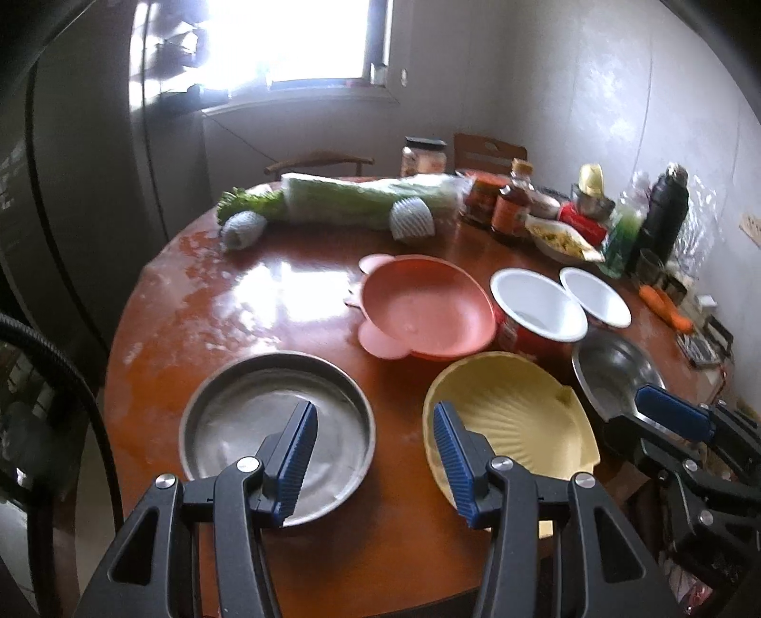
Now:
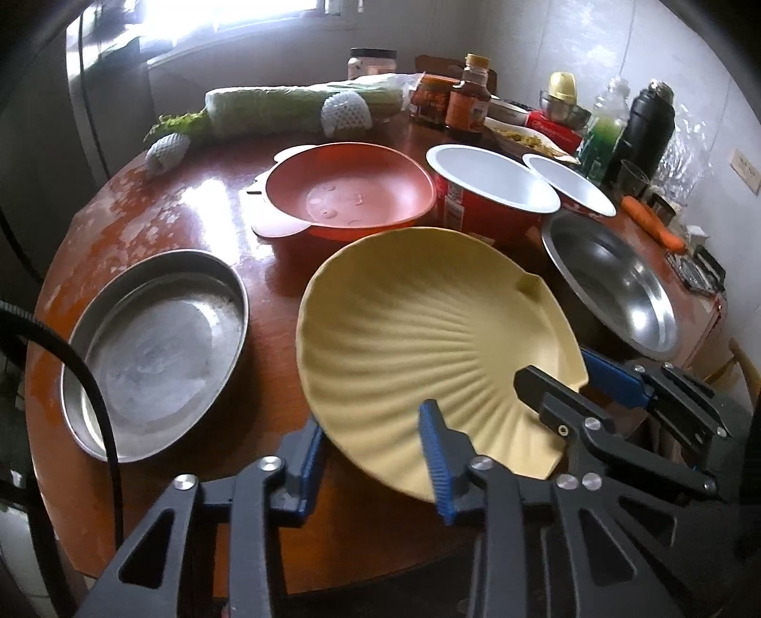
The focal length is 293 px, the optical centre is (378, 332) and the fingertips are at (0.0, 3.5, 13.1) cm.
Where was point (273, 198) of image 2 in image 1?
[369, 314]
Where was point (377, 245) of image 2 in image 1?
[463, 371]
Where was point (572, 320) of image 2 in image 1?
[588, 420]
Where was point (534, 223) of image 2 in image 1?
[566, 346]
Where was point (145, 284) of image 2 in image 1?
[257, 374]
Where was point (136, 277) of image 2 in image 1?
[248, 367]
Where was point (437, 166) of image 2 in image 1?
[498, 298]
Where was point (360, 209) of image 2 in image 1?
[436, 327]
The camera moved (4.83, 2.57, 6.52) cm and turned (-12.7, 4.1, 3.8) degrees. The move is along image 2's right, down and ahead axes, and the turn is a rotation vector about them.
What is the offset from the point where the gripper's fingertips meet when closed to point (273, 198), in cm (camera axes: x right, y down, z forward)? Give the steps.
In image 1: (369, 314)
Lens distortion: too large to triangulate
Estimated depth ≈ 19.2 cm
Right of the camera ≈ -7.8 cm
Down from the camera ≈ -10.0 cm
Offset = (right, down, depth) - fingertips = (-7.8, -10.0, 19.2) - (0.0, 3.5, 13.1) = (-7.8, -13.5, 6.1) cm
Would the fingertips close on that exact spot? no
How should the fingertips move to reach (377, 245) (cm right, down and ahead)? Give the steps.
In image 1: (463, 371)
Lens distortion: small
Corrected for the turn = (463, 371) rotated by (12.7, -4.1, -3.8) degrees = (441, 301)
Disparity in x = 441 - 377 = 64 px
Pixels from centre = 441 - 378 = 63 px
Depth = (focal length × move right - pixels from centre × move ahead) / disparity = (293 × 4.83 - 63 × 6.52) / 64 = (1415.19 - 410.76) / 64 = 1004.43 / 64 = 15.7 cm
Right of the camera = (x - centre x) × depth / focal length = (377 - 378) × 15.7 / 293 = -0.1 cm
Down from the camera = (y - centre y) × depth / focal length = (245 - 332) × 15.7 / 293 = -4.7 cm
Offset = (right, down, depth) - fingertips = (-0.1, -4.7, 15.7) - (0.0, 3.5, 13.1) = (-0.1, -8.2, 2.6) cm
Would the fingertips close on that exact spot? no
